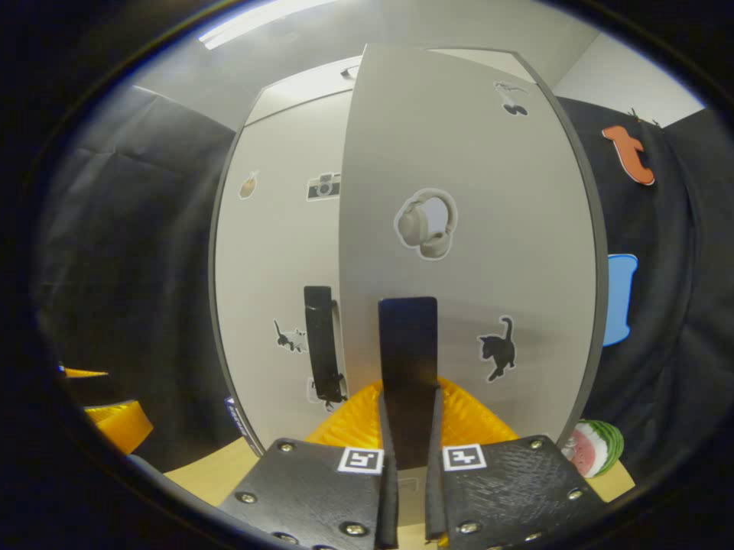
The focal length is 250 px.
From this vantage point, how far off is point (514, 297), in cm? 15.0 cm
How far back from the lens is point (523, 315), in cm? 14.8 cm
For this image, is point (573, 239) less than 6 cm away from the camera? no
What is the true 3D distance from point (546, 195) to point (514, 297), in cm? 9.7 cm
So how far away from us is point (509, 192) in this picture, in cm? 14.9 cm
